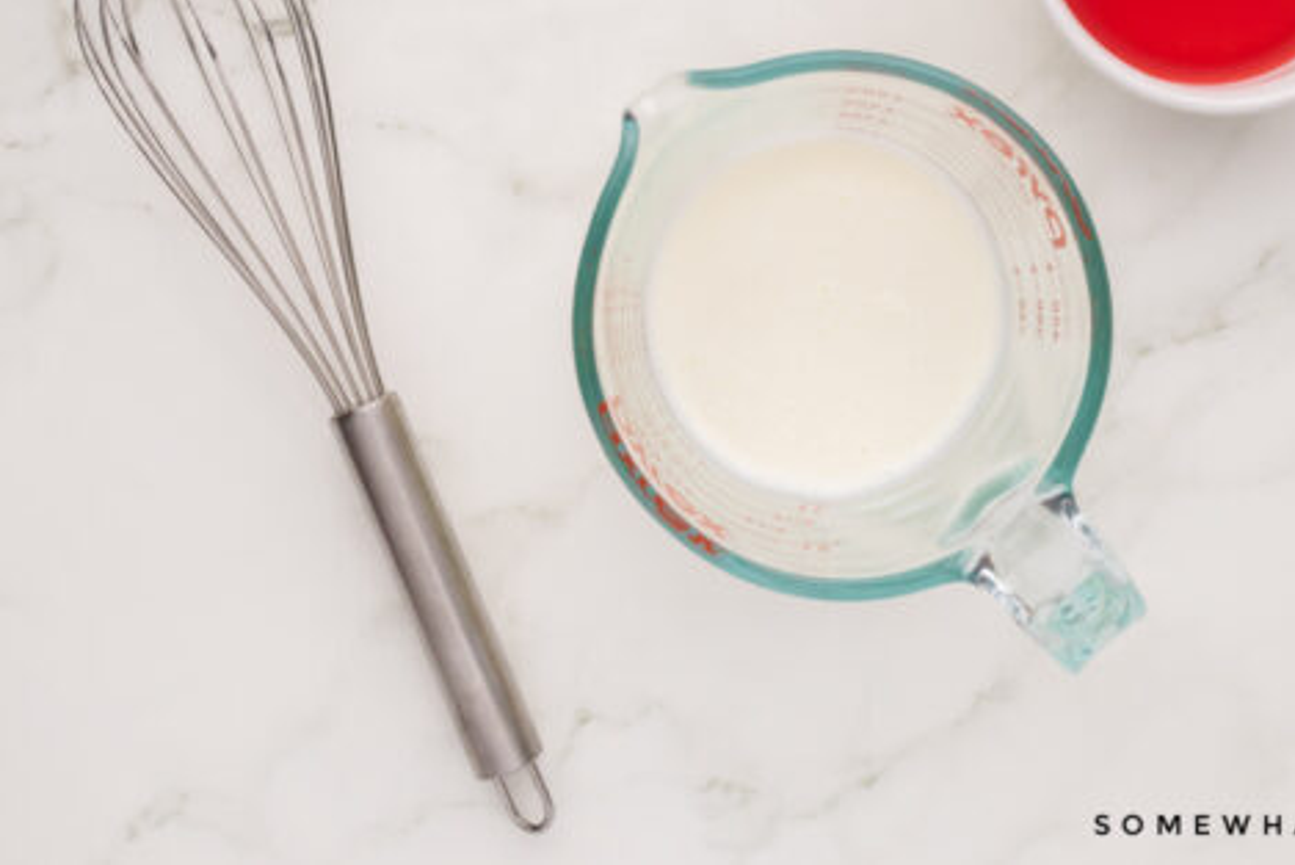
<question>Hey, how wide's the glass measuring cup at (x=1011, y=418)? Report lengths in millimetres. Digits only.</question>
<answer>118</answer>
<question>width of the green rim of measuring cup at (x=597, y=255)? Report lengths in millimetres. Digits only.</question>
<answer>116</answer>
<question>The length of the stainless steel handle at (x=445, y=603) is what? Report lengths in millimetres. Digits only.</question>
<answer>105</answer>
<question>I'm curious how wide the stainless steel handle at (x=445, y=603) is. Report lengths in millimetres. Digits only.</question>
<answer>14</answer>
